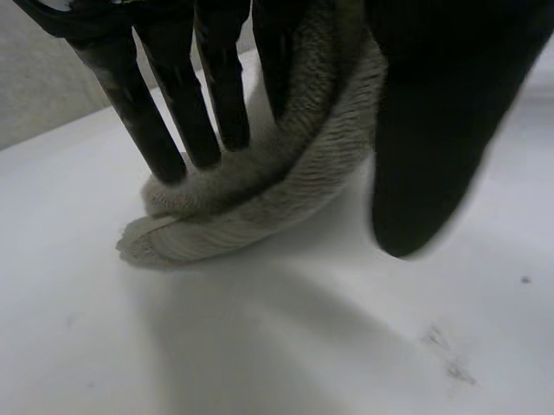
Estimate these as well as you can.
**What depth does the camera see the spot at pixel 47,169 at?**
about 16.2in

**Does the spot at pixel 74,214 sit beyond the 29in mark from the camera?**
no

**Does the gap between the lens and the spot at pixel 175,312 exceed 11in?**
no

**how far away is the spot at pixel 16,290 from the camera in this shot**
about 9.1in

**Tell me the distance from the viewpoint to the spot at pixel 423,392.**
about 4.9in

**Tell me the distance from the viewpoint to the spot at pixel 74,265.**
about 9.4in

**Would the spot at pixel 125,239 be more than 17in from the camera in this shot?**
no

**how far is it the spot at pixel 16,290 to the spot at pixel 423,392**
about 10.1in

